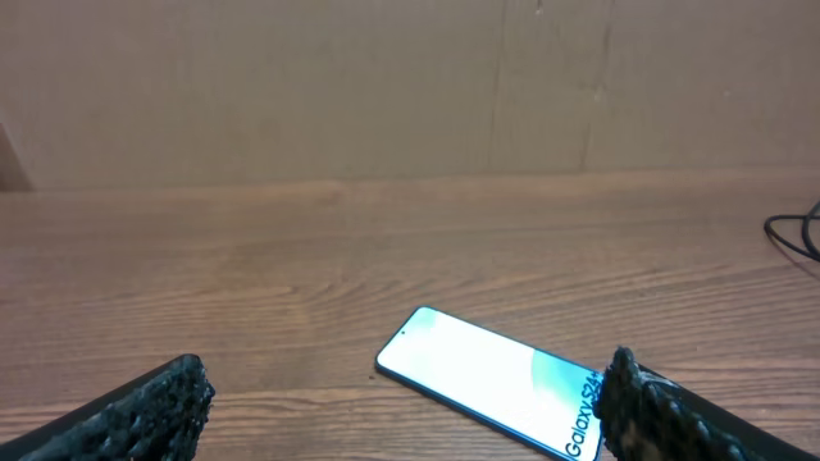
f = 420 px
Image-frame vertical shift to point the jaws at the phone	down
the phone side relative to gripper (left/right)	right
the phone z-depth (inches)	12
